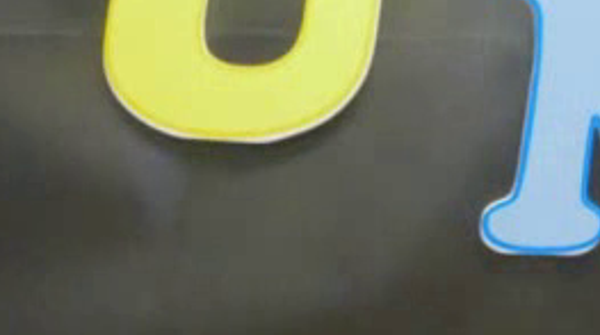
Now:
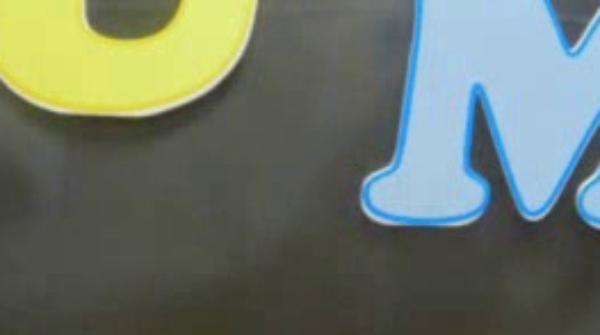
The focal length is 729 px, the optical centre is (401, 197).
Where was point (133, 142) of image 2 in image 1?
[253, 167]
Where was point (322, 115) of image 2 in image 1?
[443, 144]
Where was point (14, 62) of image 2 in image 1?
[133, 85]
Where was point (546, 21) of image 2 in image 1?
out of view
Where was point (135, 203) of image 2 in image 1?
[256, 228]
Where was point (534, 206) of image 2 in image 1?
out of view
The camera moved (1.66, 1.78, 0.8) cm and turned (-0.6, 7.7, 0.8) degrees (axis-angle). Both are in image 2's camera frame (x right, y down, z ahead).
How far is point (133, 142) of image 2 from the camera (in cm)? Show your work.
In image 1: (253, 167)
Lens distortion: too large to triangulate
Depth ≈ 52.8 cm
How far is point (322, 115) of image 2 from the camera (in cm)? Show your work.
In image 1: (443, 144)
Lens distortion: too large to triangulate
Depth ≈ 53.5 cm
